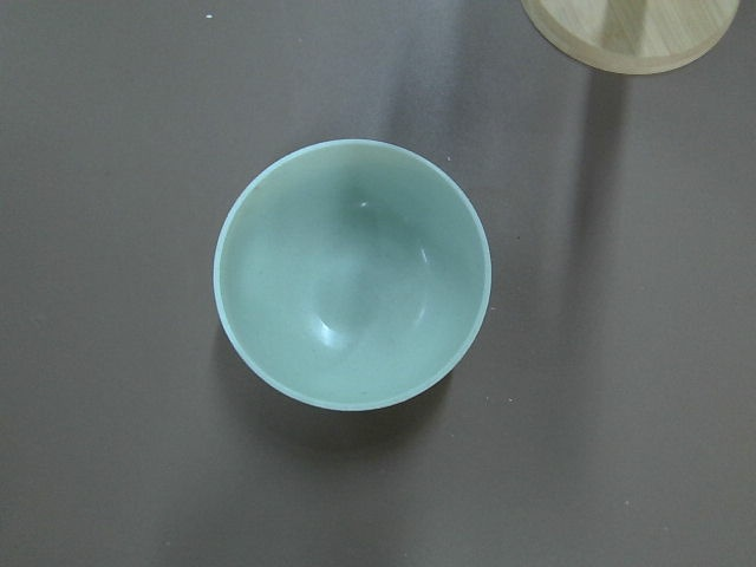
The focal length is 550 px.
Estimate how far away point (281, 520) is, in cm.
29.5
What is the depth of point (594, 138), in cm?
34.2
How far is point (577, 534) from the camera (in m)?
0.295
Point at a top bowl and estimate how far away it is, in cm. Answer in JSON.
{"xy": [352, 266], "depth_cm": 31.9}
